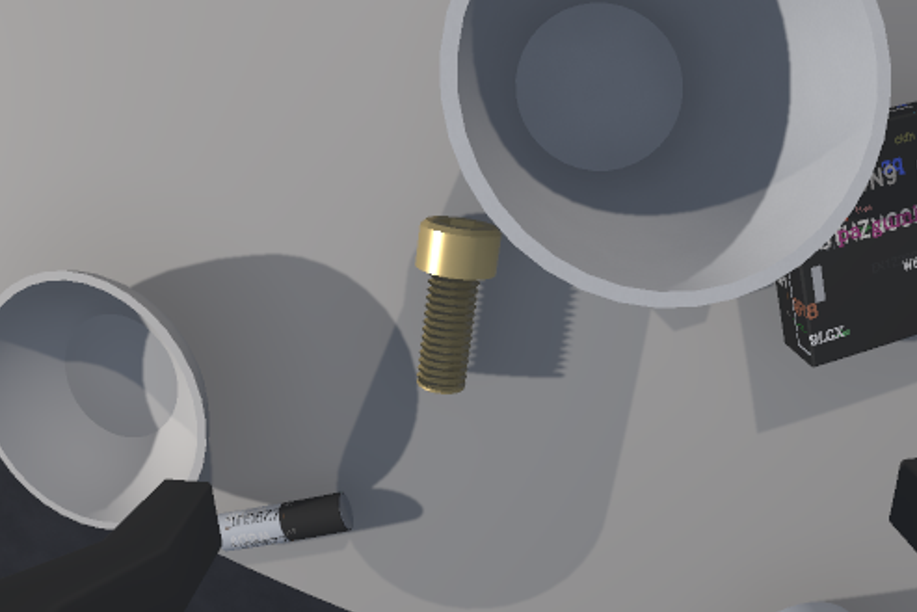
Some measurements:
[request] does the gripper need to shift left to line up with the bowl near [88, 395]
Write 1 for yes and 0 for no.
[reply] 1
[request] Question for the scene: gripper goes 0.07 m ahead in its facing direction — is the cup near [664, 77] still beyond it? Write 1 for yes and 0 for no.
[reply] 1
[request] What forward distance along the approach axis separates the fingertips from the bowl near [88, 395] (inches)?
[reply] Still 5.5 in.
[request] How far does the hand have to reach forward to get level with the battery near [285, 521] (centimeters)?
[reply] About 12.9 cm, forward only.
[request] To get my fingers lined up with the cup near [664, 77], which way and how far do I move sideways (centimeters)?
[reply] It comes to 4.3 cm right.
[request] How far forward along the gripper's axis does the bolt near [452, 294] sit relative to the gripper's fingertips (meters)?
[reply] 0.124 m forward.
